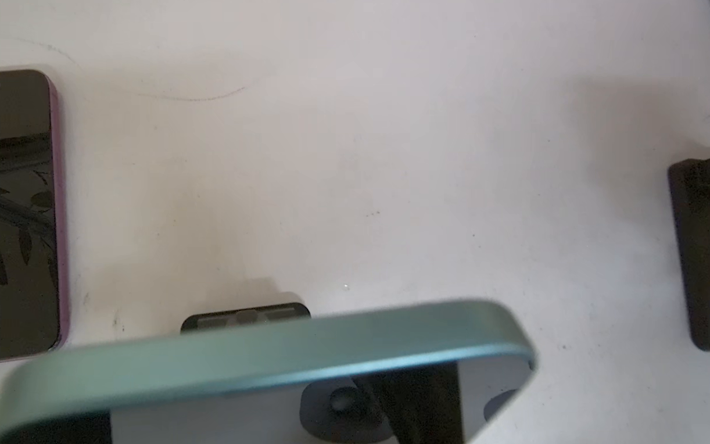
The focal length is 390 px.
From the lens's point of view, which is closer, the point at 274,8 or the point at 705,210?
the point at 274,8

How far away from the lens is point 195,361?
40 millimetres

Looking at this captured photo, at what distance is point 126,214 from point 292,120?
11.0 cm

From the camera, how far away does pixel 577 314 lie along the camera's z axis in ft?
0.853

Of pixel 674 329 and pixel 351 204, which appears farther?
pixel 674 329

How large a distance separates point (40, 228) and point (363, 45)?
0.218 m

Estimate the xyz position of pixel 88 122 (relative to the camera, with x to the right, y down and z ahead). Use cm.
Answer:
(-15.3, -5.5, 20.3)

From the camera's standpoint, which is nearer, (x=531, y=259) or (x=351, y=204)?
(x=351, y=204)

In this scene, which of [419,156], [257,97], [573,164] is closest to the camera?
[257,97]

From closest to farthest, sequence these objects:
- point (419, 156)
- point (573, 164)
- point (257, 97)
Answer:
1. point (257, 97)
2. point (419, 156)
3. point (573, 164)

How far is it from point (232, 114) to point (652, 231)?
27.4 centimetres

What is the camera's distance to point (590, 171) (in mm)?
289

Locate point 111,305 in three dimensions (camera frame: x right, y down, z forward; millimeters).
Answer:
(-129, 41, 183)

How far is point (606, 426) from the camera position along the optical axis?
24.7 centimetres

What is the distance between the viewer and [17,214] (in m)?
0.174

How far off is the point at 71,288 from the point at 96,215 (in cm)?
3.9

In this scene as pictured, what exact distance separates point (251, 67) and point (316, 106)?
0.152 ft

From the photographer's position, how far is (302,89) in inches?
9.72

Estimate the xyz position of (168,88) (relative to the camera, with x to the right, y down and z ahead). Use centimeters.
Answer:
(-11.2, -7.5, 22.2)

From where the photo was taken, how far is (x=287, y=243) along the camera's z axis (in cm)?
21.9

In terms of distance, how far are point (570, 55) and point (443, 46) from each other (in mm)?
91

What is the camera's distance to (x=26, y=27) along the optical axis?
20.6 centimetres

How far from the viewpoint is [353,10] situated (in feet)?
0.890
